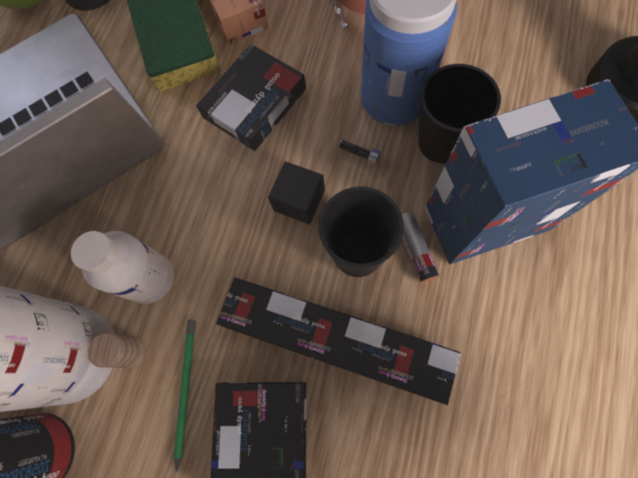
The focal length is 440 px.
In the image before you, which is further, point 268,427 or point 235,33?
point 235,33

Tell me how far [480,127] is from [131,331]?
347 mm

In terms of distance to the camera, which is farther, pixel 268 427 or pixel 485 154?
pixel 268 427

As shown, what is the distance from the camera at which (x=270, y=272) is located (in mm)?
424

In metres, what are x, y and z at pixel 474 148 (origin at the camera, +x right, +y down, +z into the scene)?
(0.100, -0.058, 0.285)

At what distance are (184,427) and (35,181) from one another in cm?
23.4

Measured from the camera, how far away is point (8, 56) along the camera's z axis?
1.644 ft

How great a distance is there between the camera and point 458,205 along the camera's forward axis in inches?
13.49

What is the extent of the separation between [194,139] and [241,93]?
71mm

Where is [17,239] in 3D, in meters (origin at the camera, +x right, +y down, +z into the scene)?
(-0.303, 0.000, 0.444)

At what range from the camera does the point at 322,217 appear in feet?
1.141

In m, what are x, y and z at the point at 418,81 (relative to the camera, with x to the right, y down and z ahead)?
(0.087, -0.138, 0.389)

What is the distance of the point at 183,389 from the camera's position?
0.390 m

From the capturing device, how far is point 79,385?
0.368 m

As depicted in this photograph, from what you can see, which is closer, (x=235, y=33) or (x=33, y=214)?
(x=33, y=214)

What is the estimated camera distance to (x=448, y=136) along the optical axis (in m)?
0.382

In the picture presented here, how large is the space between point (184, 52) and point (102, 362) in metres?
0.318

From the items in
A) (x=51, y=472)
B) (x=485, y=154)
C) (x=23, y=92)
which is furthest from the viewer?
(x=23, y=92)

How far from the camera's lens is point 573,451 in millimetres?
366

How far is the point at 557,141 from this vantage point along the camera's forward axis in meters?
0.281

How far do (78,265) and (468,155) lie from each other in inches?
11.44

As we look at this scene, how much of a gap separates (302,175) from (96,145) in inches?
6.73

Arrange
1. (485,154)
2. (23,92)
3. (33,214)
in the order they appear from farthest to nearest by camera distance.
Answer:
(23,92) → (33,214) → (485,154)
